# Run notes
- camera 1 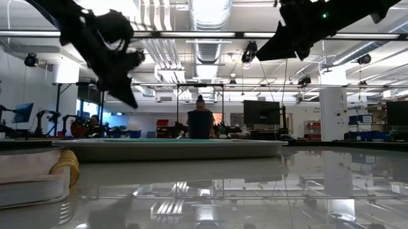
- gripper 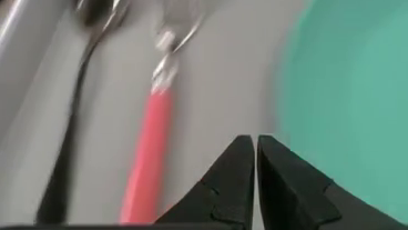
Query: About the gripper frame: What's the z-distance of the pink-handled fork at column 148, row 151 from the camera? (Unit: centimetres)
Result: Around 21.0 centimetres
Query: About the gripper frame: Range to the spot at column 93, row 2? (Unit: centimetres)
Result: Around 23.9 centimetres
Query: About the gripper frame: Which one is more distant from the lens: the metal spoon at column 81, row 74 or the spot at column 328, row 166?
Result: The metal spoon at column 81, row 74
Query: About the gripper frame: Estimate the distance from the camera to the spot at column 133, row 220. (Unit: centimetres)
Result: Around 20.0 centimetres
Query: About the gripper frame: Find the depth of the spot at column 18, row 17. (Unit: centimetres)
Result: Around 22.6 centimetres
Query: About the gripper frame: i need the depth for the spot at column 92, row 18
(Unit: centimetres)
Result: Around 23.9 centimetres
